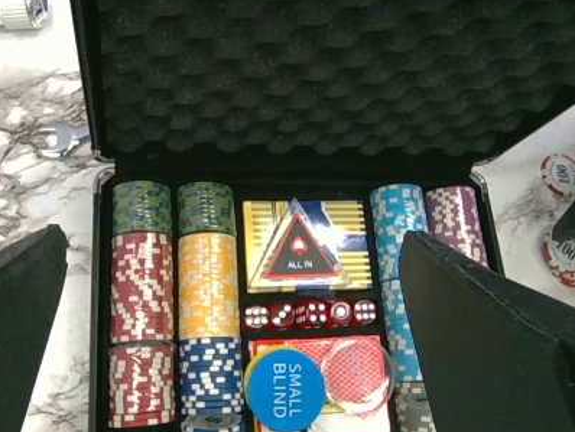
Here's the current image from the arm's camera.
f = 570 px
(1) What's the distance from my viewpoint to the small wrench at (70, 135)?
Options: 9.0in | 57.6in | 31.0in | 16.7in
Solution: 16.7in
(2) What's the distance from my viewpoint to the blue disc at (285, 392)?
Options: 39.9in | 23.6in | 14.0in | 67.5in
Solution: 14.0in
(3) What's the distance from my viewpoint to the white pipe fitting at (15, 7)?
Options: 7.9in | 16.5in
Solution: 16.5in
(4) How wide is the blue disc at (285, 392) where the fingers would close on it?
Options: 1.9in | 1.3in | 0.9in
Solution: 1.9in
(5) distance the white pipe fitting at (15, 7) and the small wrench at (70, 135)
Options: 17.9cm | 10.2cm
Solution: 10.2cm
